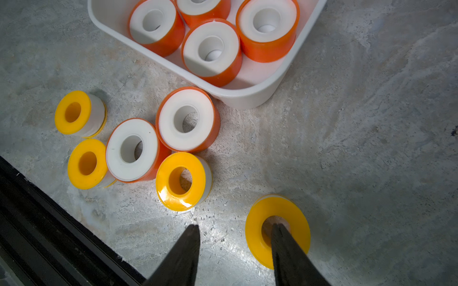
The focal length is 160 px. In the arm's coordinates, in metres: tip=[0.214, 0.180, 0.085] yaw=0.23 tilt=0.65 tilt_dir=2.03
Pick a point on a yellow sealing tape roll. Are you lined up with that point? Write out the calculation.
Yellow sealing tape roll: pixel (272, 205)
Going straight down, the gripper lands at: (245, 204)
Gap right in the picture ≈ 0.027 m
Gap up in the picture ≈ 0.005 m
Picture right, in the arm's axes = (cos(yaw), sin(yaw)) = (cos(0.23), sin(0.23)) = (0.974, 0.228)
Picture up, in the arm's axes = (-sin(yaw), cos(yaw)) = (-0.228, 0.974)
Move = gap right · picture right + gap up · picture up = 0.027 · (0.974, 0.228) + 0.005 · (-0.228, 0.974) = (0.025, 0.011) m
New position = tip + move = (0.214, 0.180) + (0.025, 0.011) = (0.239, 0.191) m
Distance to move = √(0.025² + 0.011²) = 0.027 m
Lined up (within 0.02 m)? 0.027 ≥ 0.02, so no
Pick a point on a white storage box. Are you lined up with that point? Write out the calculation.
White storage box: pixel (250, 89)
Going straight down, the gripper lands at: (245, 204)
Gap right in the picture ≈ 0.010 m
Gap up in the picture ≈ 0.093 m
Picture right, in the arm's axes = (cos(yaw), sin(yaw)) = (cos(0.23), sin(0.23)) = (0.974, 0.228)
Picture up, in the arm's axes = (-sin(yaw), cos(yaw)) = (-0.228, 0.974)
Move = gap right · picture right + gap up · picture up = 0.010 · (0.974, 0.228) + 0.093 · (-0.228, 0.974) = (-0.011, 0.093) m
New position = tip + move = (0.214, 0.180) + (-0.011, 0.093) = (0.203, 0.273) m
Distance to move = √((-0.011)² + 0.093²) = 0.094 m
Lined up (within 0.02 m)? 0.094 ≥ 0.02, so no
